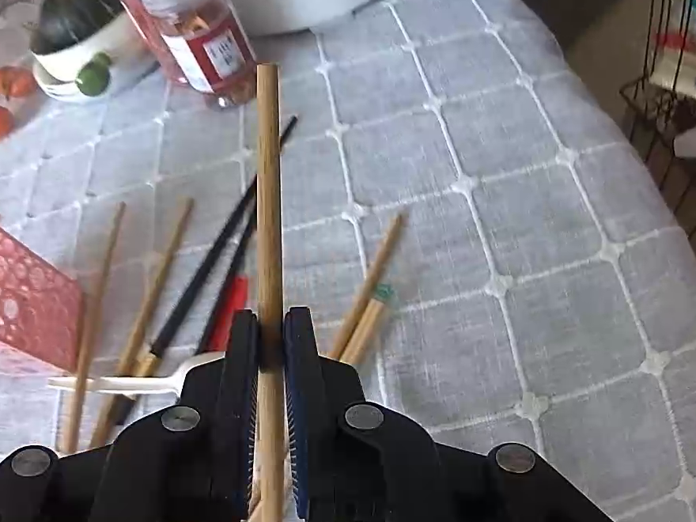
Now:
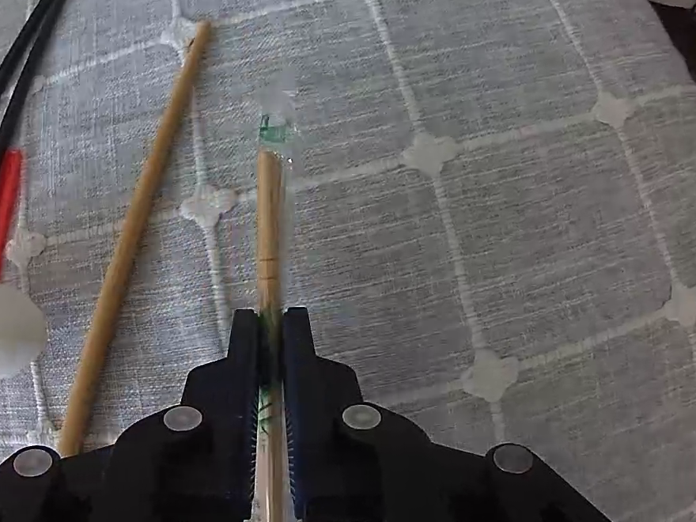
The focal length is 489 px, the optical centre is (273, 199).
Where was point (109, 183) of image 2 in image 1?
[311, 302]
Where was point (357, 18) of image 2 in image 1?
[459, 206]
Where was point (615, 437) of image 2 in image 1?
[613, 446]
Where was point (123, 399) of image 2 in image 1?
hidden
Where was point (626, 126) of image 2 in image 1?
[619, 260]
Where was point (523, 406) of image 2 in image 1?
[551, 426]
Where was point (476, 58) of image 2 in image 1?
[528, 228]
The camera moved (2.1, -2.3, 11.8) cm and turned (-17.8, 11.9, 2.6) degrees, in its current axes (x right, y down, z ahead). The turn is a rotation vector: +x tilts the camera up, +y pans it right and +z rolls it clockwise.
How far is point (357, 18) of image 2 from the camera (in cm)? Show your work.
Same point in image 1: (459, 206)
Lens distortion: too large to triangulate
Depth by eye ≈ 16.4 cm
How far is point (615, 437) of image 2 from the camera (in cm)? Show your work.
Same point in image 1: (613, 446)
Lens distortion: too large to triangulate
Depth by eye ≈ 10.8 cm
